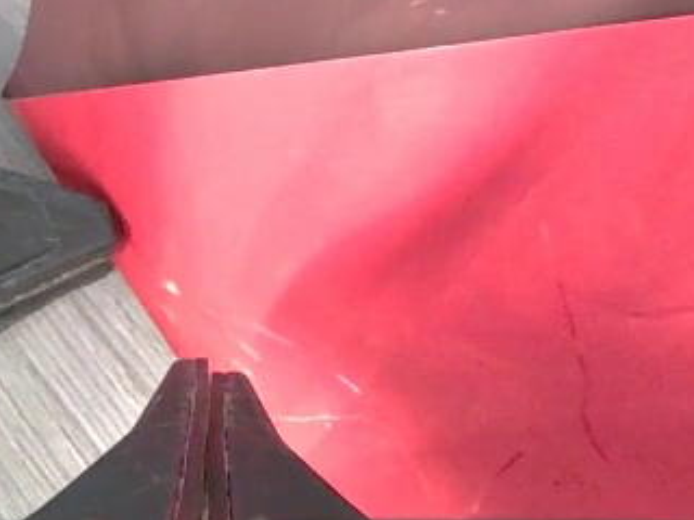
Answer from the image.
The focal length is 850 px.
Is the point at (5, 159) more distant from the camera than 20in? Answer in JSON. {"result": false}
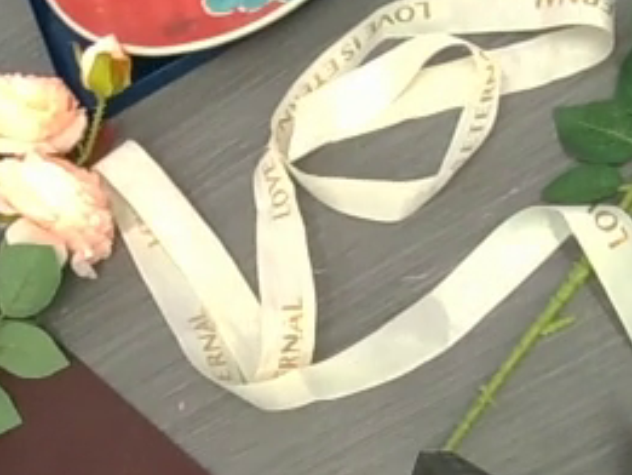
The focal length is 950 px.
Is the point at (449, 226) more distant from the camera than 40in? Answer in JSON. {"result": false}
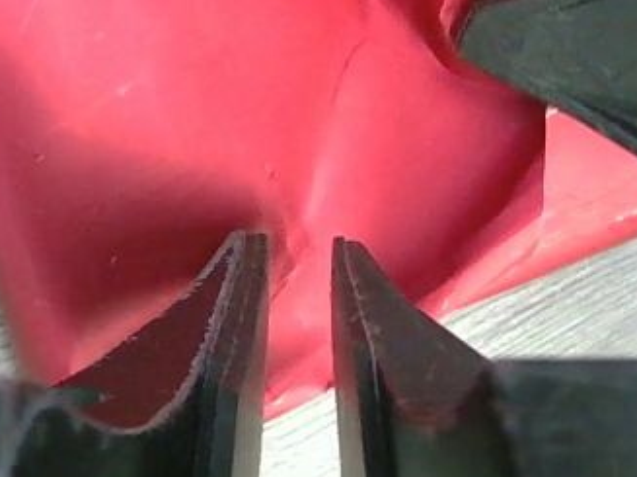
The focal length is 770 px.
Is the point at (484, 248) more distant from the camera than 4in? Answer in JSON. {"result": true}
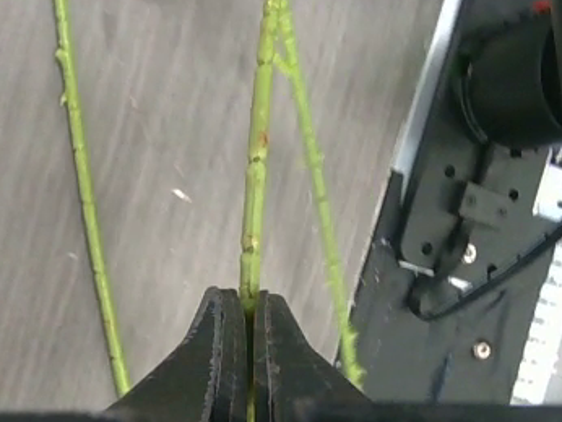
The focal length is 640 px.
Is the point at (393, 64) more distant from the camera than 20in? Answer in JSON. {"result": false}
